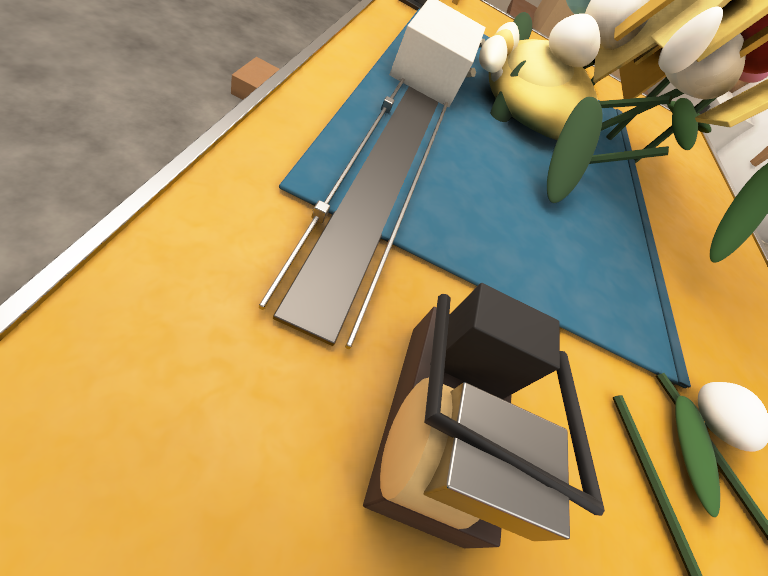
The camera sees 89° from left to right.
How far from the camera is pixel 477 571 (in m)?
0.33

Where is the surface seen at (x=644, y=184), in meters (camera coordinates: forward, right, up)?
(0.909, 0.609, 0.242)

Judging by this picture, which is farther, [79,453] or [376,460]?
[376,460]

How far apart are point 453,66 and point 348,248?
17.75 inches

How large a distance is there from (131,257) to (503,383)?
14.64 inches

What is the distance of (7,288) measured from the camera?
1.00 metres

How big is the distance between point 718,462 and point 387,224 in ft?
1.70

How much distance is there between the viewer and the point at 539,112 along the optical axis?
2.444 ft

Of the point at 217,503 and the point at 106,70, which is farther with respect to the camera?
the point at 106,70

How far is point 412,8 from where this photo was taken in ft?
3.27

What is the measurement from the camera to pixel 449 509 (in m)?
0.25

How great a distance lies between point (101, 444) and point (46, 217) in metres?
1.20

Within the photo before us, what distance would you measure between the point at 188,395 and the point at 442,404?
0.22 metres

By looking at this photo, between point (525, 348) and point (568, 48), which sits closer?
point (525, 348)

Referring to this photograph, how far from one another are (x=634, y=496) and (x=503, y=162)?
0.54 m

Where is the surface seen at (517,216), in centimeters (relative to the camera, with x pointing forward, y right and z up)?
(63.3, 21.7, 11.6)

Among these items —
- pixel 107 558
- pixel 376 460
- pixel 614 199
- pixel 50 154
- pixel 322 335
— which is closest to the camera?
pixel 107 558

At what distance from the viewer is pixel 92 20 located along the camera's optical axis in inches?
65.98

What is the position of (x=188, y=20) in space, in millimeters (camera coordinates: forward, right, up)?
(1925, -967, 1324)

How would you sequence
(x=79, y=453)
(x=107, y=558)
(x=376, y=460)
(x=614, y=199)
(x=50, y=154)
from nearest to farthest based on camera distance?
(x=107, y=558)
(x=79, y=453)
(x=376, y=460)
(x=614, y=199)
(x=50, y=154)

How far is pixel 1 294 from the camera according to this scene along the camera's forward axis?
3.250 ft

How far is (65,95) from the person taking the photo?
1.41m

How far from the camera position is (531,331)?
1.056 feet
